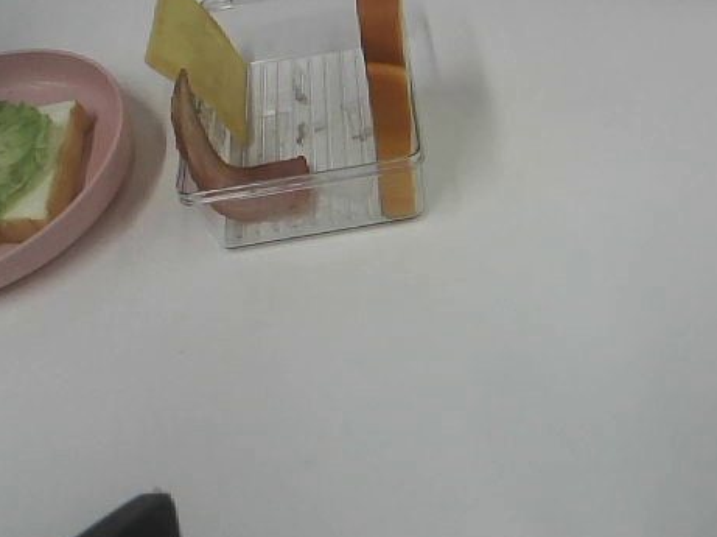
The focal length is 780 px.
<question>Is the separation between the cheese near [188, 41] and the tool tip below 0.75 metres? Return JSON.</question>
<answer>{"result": true}</answer>
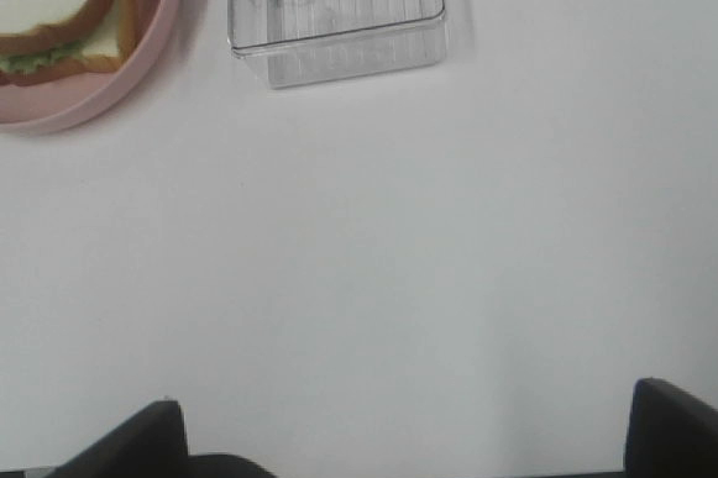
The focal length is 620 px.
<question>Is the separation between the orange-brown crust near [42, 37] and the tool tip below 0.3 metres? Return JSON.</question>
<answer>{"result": false}</answer>
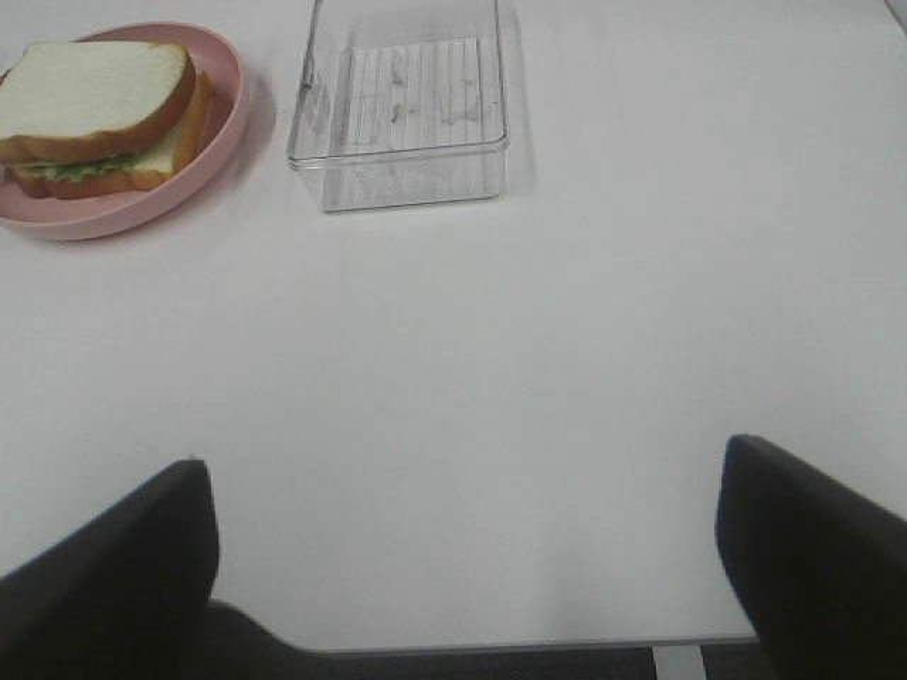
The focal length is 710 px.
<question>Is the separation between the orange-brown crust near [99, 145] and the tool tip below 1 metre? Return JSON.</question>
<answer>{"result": true}</answer>
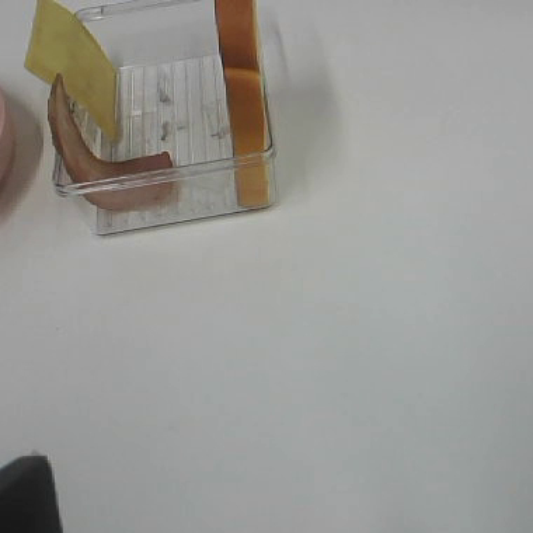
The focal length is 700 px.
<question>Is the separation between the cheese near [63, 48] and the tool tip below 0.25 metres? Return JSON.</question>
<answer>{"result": false}</answer>
